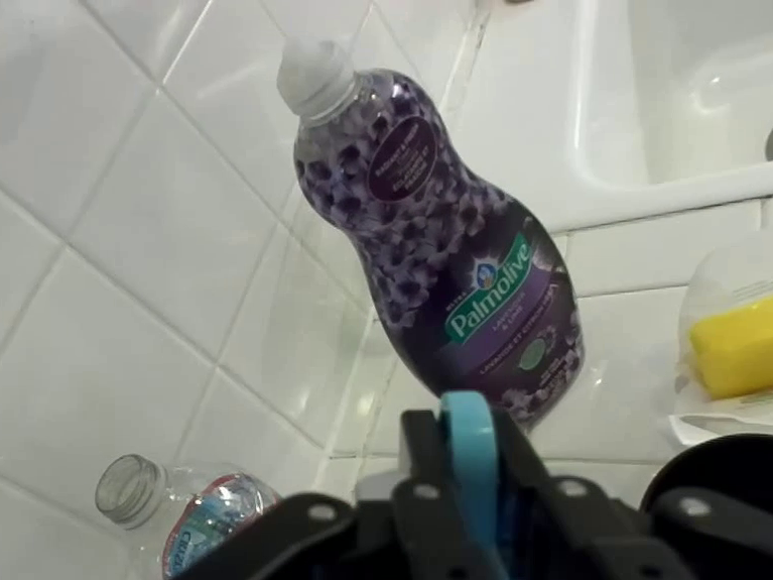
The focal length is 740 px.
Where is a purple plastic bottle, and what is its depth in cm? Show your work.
Pixel: (470, 280)
Edges: (362, 262), (493, 185)
Apparent span = √((493 - 362)² + (262 - 185)²) = 152 px
True span ≈ 7.1 cm
Depth = focal length × true span / apparent span = 740 × 7.1 / 152 = 34.6 cm
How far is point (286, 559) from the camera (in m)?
0.107
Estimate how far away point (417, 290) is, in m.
0.348
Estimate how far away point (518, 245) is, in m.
0.366
